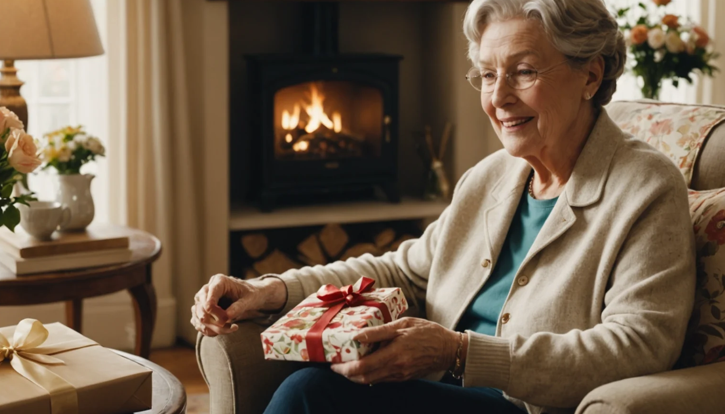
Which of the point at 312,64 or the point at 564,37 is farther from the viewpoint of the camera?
the point at 312,64

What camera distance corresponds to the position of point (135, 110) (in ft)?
11.5

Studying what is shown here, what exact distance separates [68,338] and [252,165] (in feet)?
7.34

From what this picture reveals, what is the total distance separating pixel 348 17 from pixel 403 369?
8.88ft

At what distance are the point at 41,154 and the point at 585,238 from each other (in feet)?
5.20

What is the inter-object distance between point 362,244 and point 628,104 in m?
1.89

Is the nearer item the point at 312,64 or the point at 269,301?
the point at 269,301

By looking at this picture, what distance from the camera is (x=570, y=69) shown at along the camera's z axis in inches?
71.3

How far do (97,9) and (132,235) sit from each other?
45.5 inches

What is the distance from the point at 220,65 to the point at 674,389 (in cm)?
246

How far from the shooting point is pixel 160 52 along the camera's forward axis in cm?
347

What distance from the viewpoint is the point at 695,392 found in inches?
58.6

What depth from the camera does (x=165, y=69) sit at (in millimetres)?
3504

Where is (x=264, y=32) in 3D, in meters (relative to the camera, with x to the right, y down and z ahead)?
(-0.41, -0.72, 3.95)

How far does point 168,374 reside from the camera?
1.72m

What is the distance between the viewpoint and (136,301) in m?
2.69

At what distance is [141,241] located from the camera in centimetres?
270

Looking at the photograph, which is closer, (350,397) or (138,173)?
(350,397)

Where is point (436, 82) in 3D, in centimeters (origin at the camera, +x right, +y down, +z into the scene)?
(32, -54, 415)

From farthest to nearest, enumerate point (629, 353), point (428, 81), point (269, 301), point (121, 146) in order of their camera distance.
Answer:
point (428, 81) > point (121, 146) > point (269, 301) > point (629, 353)

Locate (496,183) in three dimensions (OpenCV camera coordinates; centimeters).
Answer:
(29, -5, 206)

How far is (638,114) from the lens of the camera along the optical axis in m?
2.19

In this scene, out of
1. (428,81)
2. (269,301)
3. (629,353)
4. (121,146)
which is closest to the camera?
(629,353)
